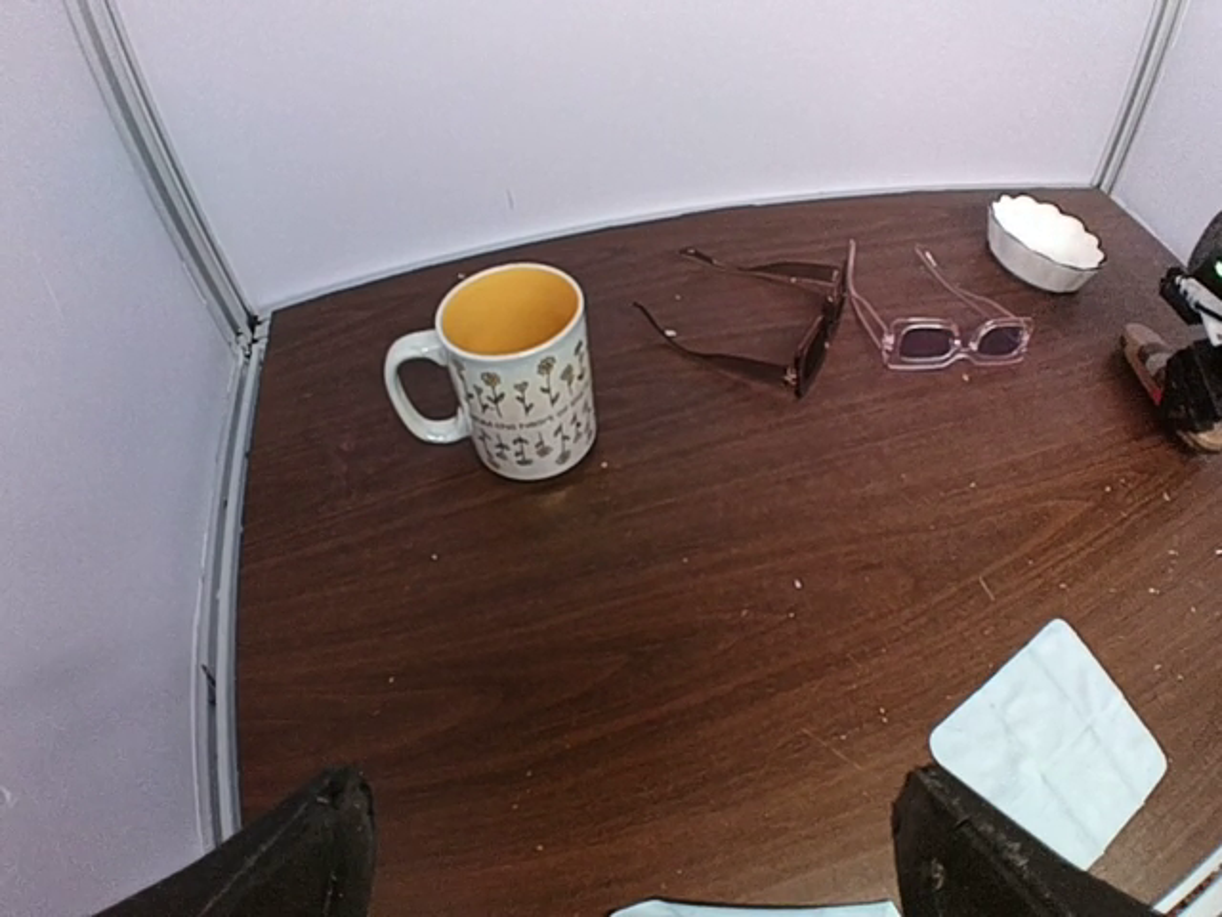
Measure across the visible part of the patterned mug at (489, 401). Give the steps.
Physical size ≈ 13.1 cm
Opposite edges: (477, 273), (497, 472)
Size in the image = √((497 - 477)² + (472 - 273)²) = 200 px
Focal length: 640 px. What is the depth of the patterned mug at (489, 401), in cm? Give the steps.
Depth = focal length × physical size / size in the image = 640 × 13.1 / 200 = 41.9 cm
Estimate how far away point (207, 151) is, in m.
0.449
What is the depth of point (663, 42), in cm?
50.0
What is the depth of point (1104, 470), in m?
0.422
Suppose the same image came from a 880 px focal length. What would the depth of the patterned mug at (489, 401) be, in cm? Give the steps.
Depth = focal length × physical size / size in the image = 880 × 13.1 / 200 = 57.6 cm
